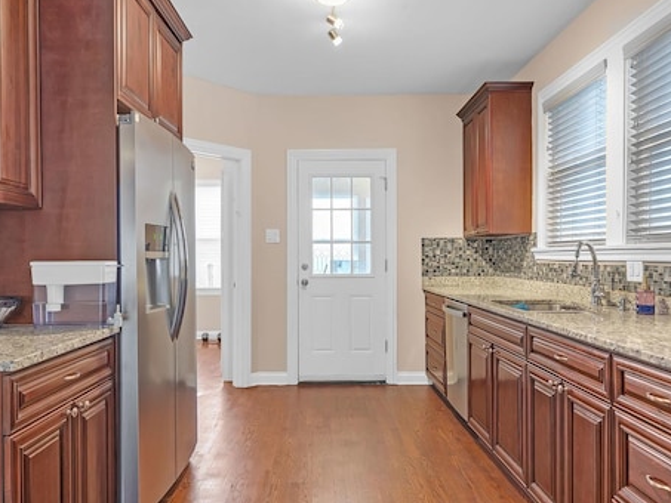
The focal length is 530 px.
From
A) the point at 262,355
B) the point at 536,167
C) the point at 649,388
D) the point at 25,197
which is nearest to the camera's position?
the point at 649,388

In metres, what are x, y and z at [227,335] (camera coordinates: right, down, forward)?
(-1.00, 0.77, 4.84)

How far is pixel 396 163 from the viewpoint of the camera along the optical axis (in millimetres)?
4828

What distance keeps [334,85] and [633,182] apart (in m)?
2.56

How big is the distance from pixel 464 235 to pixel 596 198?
164 centimetres

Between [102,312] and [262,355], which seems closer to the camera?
[102,312]

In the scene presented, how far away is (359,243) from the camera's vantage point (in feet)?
15.9

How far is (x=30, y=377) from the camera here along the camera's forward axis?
1526 mm

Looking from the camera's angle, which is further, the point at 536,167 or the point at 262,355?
the point at 262,355

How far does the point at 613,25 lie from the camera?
2863 mm

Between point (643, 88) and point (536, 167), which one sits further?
point (536, 167)

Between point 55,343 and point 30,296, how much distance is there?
1.86ft

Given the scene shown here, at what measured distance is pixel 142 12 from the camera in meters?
2.45

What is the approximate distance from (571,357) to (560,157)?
2.03 meters

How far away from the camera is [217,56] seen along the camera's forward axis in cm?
391

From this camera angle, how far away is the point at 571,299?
3.32 metres

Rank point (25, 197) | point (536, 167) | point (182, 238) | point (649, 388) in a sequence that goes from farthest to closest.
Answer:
1. point (536, 167)
2. point (182, 238)
3. point (25, 197)
4. point (649, 388)

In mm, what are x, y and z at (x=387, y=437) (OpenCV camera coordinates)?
(332, 1196, 3373)

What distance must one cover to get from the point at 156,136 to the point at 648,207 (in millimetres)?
2396

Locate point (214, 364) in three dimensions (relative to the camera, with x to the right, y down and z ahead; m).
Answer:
(-1.31, 1.22, 5.65)

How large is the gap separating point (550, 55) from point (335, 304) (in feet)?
8.52

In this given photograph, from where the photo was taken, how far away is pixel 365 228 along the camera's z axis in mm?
4843

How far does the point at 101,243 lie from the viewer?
2135 millimetres
